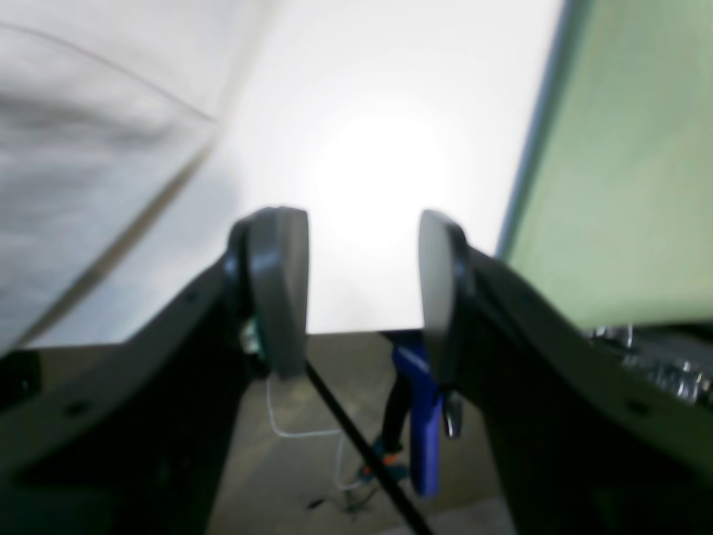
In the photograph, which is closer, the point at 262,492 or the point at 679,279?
the point at 679,279

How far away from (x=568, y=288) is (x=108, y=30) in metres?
0.262

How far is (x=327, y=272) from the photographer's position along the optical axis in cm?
17.9

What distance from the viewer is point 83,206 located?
0.422 ft

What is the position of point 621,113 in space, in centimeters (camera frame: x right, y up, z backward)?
(14.7, 8.5, -22.2)

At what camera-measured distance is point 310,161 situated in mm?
159

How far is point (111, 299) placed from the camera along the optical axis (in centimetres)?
14.4

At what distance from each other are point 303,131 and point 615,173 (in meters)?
0.193

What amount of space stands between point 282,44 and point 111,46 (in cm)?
5.2

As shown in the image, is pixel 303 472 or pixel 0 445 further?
pixel 303 472

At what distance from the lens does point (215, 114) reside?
137mm

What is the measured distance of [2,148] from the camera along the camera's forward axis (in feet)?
0.380

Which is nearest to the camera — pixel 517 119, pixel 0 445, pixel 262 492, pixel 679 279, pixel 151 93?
pixel 0 445

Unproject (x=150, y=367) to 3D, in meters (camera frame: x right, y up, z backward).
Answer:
(-0.032, -0.015, -0.063)

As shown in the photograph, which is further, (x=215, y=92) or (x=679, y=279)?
(x=679, y=279)

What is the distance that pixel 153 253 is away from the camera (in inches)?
5.70

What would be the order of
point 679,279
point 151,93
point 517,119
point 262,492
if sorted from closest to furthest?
point 151,93 → point 517,119 → point 679,279 → point 262,492

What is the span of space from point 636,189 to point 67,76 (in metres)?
0.293

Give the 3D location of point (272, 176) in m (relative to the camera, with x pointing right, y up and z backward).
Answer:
(-0.031, 0.034, -0.154)

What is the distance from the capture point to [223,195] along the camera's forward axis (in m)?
0.148

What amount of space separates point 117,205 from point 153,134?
1.01 inches

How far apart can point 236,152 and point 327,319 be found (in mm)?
82

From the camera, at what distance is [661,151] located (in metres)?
0.250
